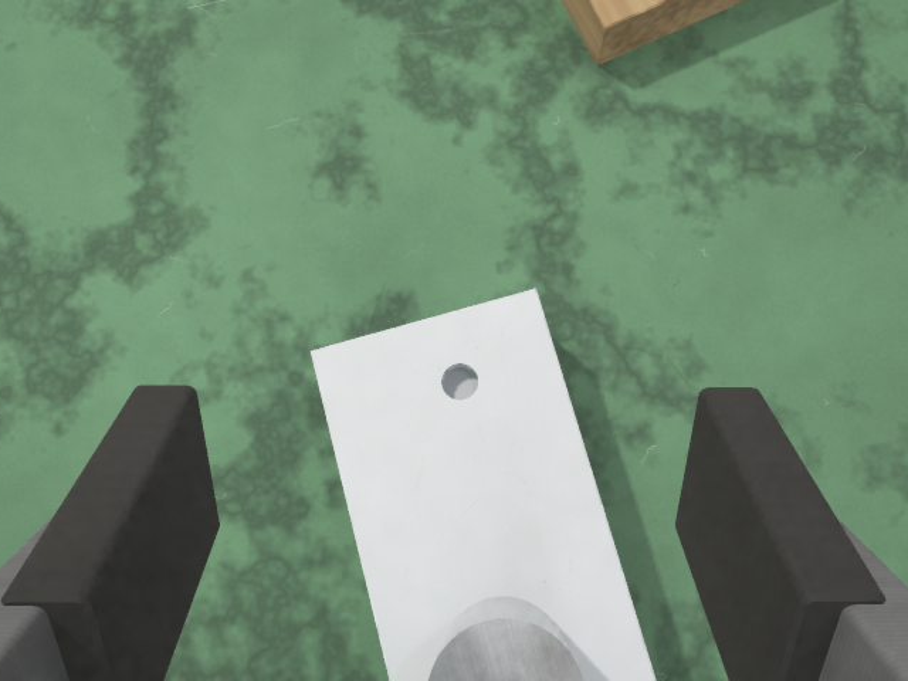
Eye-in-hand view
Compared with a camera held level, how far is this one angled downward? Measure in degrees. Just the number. 78
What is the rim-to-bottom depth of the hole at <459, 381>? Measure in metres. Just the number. 0.006
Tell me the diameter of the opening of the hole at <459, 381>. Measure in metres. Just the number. 0.009
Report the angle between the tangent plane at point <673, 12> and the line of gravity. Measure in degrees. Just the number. 0
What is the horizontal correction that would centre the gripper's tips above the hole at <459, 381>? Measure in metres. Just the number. 0.025
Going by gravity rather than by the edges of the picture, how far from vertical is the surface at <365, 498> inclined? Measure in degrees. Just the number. 90
